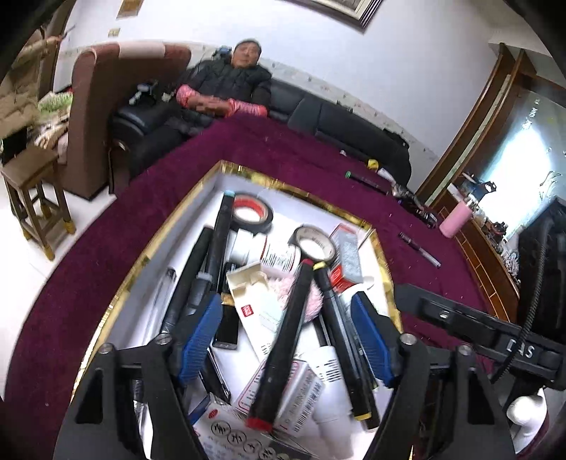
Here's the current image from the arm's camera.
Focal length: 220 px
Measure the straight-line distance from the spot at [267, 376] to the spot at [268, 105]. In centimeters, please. 130
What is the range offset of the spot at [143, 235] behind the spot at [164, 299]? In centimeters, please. 3
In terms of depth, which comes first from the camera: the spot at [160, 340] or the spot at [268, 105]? spot at [160, 340]
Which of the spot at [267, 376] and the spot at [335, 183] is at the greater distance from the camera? spot at [335, 183]
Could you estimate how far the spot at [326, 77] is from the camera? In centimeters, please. 124
